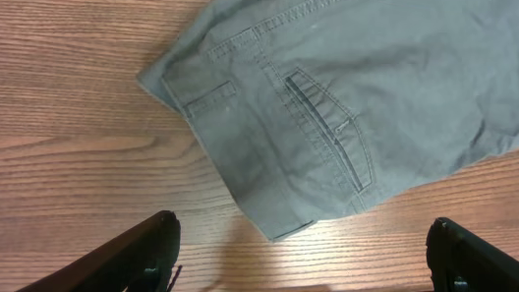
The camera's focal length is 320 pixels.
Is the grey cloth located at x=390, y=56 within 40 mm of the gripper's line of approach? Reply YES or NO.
NO
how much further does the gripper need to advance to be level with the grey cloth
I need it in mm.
244
